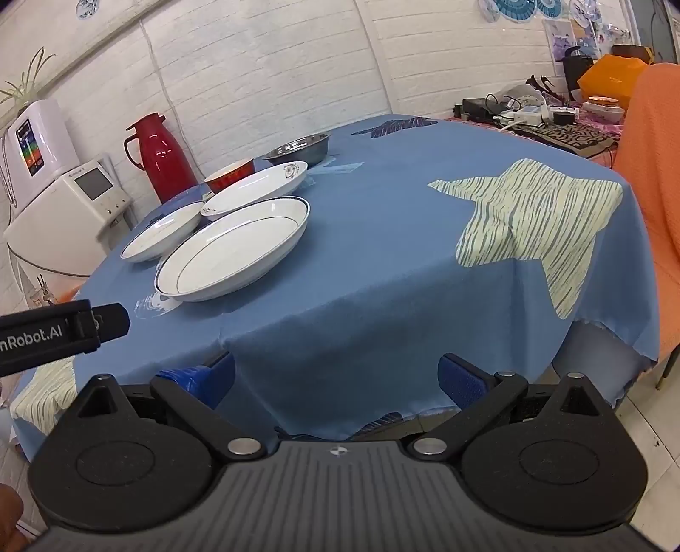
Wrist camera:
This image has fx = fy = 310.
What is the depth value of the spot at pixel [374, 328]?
0.227 m

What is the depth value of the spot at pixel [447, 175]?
0.346 m

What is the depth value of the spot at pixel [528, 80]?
0.948 m

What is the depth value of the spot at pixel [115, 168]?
0.859 m

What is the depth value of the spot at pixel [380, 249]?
0.258 m

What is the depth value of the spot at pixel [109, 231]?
0.821 m

